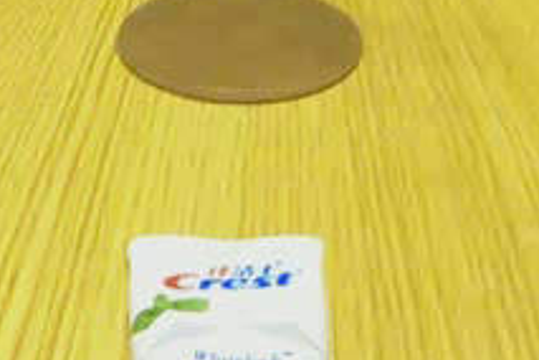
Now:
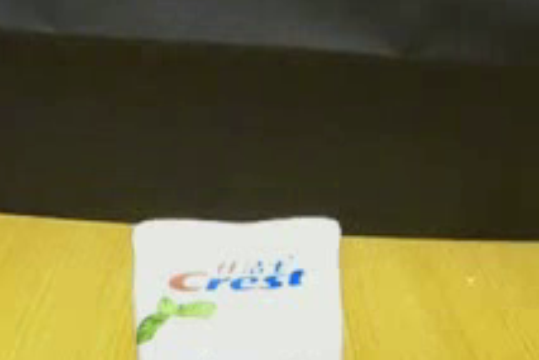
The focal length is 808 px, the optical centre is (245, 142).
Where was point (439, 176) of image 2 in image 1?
out of view
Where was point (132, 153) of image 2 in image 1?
out of view
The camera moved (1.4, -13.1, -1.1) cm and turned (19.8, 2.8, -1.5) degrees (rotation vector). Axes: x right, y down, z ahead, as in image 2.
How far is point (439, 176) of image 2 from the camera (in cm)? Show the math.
Same point in image 1: out of view, so can't triangulate
Depth by eye ≈ 64.8 cm
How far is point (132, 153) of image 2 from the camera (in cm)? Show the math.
Same point in image 1: out of view, so can't triangulate
Depth by eye ≈ 64.1 cm
